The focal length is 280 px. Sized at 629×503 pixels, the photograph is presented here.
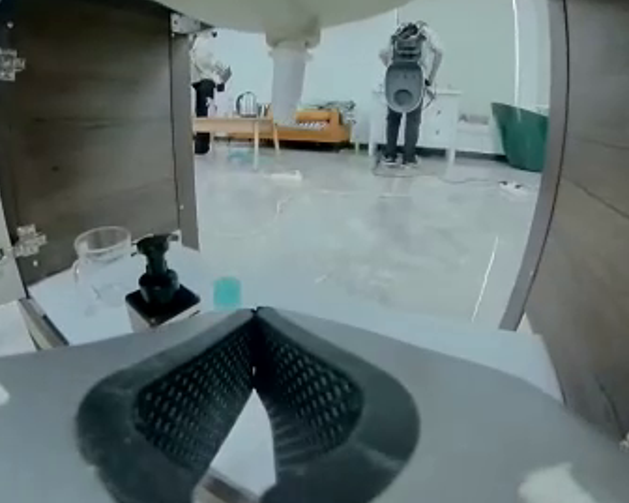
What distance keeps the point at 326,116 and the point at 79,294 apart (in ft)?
10.923

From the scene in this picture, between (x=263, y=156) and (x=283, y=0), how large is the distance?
2.903 meters

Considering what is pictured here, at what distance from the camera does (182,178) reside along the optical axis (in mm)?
629

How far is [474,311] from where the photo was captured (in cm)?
77.7

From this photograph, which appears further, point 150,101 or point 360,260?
point 360,260

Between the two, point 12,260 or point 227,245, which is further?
point 227,245

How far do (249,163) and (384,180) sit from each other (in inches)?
50.75

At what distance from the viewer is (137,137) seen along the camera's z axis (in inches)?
18.73

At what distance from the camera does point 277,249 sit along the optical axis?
3.500 ft

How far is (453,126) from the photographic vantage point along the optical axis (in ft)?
9.490

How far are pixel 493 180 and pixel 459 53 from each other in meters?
2.052

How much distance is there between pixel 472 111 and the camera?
3.265 metres

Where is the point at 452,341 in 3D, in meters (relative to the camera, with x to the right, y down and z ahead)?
(0.176, 0.120, 0.367)

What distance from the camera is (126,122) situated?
0.437 m

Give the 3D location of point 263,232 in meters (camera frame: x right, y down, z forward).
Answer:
(-0.217, -0.076, 1.198)

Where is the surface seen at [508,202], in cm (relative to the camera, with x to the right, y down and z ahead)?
(123.4, -24.3, 167.3)

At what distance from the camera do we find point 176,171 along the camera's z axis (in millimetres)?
605

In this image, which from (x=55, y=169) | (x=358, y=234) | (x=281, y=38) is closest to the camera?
(x=281, y=38)

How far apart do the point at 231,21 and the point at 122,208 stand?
436mm

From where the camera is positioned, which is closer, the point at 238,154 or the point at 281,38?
the point at 281,38

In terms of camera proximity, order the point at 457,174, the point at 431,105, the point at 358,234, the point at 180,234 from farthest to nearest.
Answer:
the point at 431,105 → the point at 457,174 → the point at 358,234 → the point at 180,234

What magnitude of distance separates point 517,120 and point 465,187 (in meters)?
1.356

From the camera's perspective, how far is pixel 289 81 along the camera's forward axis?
0.290 meters
